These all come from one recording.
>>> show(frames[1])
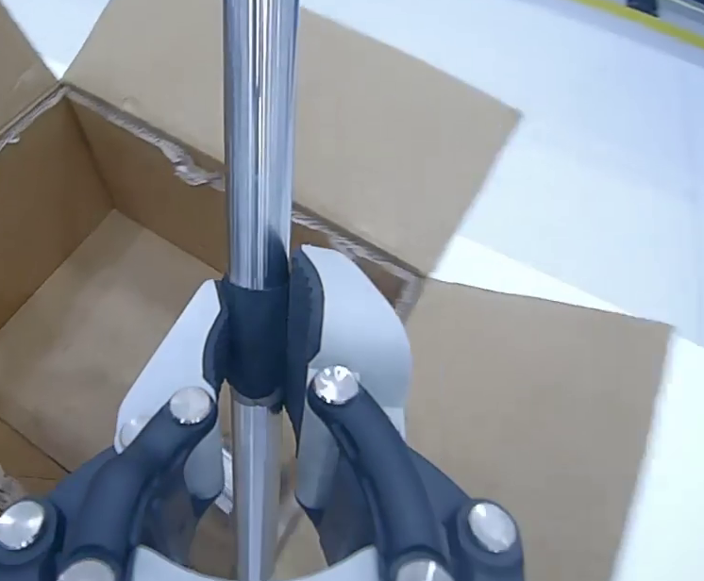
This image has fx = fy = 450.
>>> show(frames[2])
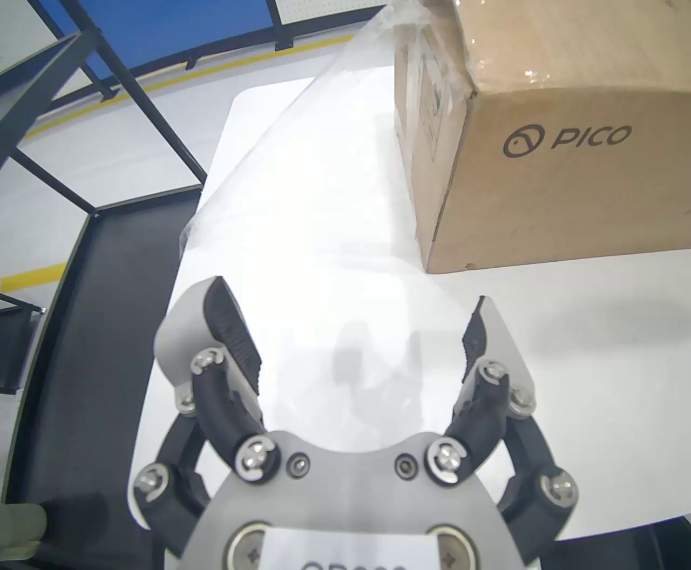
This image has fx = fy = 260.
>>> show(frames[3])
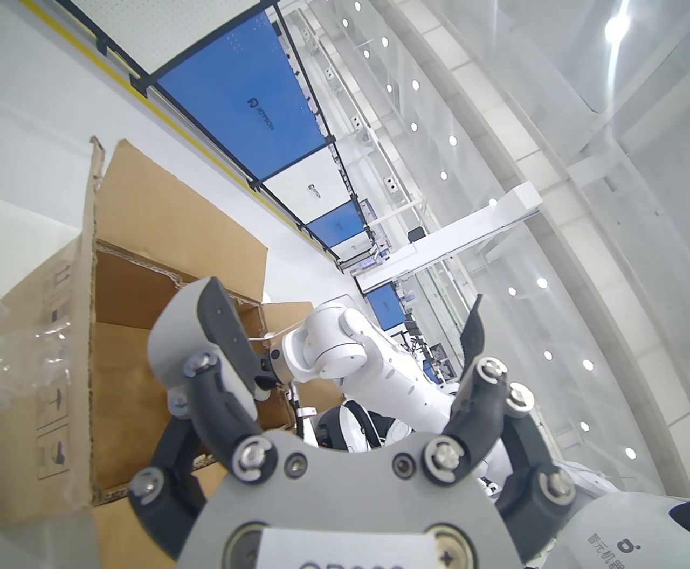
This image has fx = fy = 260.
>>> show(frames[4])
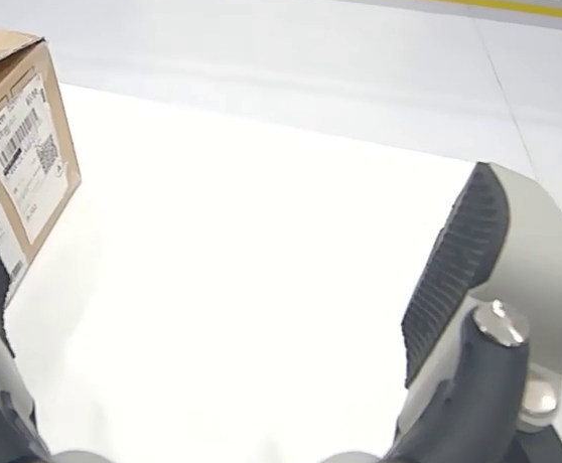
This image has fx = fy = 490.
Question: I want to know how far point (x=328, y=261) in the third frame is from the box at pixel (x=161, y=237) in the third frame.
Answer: approximately 209.4 inches

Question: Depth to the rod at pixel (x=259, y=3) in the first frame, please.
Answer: approximately 3.3 inches

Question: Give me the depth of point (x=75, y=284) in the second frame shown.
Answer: approximately 22.9 inches

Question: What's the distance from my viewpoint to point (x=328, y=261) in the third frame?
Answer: approximately 220.7 inches

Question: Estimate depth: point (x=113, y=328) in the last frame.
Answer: approximately 15.2 inches

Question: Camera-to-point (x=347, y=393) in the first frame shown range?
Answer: approximately 3.1 inches

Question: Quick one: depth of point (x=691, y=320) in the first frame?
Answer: approximately 51.0 inches

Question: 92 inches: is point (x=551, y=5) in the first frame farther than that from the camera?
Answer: no

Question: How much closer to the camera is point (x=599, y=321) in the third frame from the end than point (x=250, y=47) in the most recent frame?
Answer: 60.0 inches

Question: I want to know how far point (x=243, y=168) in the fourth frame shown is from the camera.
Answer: approximately 19.4 inches

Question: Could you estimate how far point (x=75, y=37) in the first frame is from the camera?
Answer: approximately 51.2 inches

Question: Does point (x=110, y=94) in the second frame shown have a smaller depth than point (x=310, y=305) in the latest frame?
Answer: no

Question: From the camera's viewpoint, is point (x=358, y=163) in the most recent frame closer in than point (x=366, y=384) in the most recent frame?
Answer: no

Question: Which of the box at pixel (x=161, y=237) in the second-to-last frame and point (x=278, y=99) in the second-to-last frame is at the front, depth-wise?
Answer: the box at pixel (x=161, y=237) in the second-to-last frame

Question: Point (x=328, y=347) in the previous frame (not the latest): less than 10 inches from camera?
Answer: no

